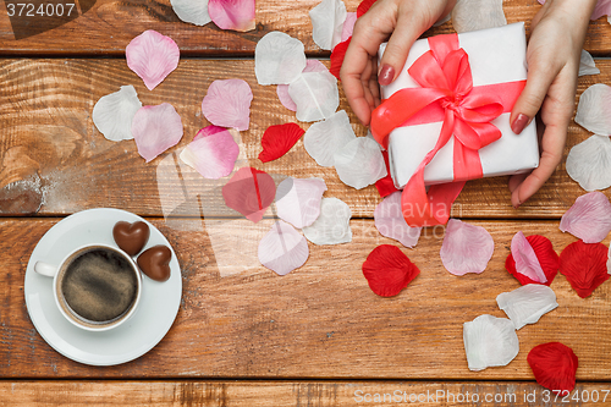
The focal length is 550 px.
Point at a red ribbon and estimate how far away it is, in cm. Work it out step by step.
Pixel: (455, 115)
Edge pixels: (423, 225), (457, 37)
Size in pixels = √((457 − 423)² + (225 − 37)²) = 191 px
True size ≈ 16.6 cm
Depth = focal length × true size / size in pixels = 550 × 16.6 / 191 = 47.8 cm
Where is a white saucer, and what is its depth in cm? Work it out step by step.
Pixel: (115, 337)
Edge pixels: (48, 231), (147, 351)
Size in pixels = √((147 − 48)² + (351 − 231)²) = 156 px
True size ≈ 14.2 cm
Depth = focal length × true size / size in pixels = 550 × 14.2 / 156 = 50.1 cm
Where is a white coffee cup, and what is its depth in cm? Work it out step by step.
Pixel: (95, 286)
Edge pixels: (34, 268), (139, 300)
Size in pixels = √((139 − 34)² + (300 − 268)²) = 110 px
True size ≈ 9.8 cm
Depth = focal length × true size / size in pixels = 550 × 9.8 / 110 = 49.0 cm
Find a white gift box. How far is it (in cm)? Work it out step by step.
Pixel: (485, 70)
Edge pixels: (402, 187), (523, 23)
Size in pixels = √((523 − 402)² + (187 − 23)²) = 204 px
True size ≈ 17.8 cm
Depth = focal length × true size / size in pixels = 550 × 17.8 / 204 = 48.0 cm
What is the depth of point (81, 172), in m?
0.537
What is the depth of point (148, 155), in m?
0.535
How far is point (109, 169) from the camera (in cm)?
53.8
